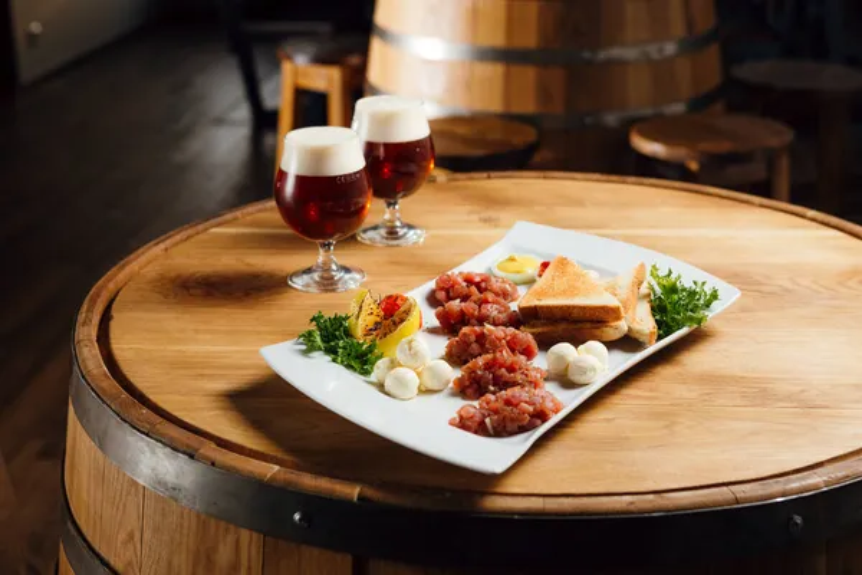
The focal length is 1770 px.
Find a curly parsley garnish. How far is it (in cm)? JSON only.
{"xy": [339, 344], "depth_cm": 152.2}
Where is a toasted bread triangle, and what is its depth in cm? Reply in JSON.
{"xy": [569, 296], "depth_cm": 158.4}
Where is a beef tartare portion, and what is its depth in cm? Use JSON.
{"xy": [507, 411], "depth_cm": 139.7}
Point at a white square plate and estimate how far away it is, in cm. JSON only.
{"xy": [441, 407], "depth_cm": 145.1}
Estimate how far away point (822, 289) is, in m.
1.703
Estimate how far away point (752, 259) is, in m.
1.791
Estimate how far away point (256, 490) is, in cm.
136.0
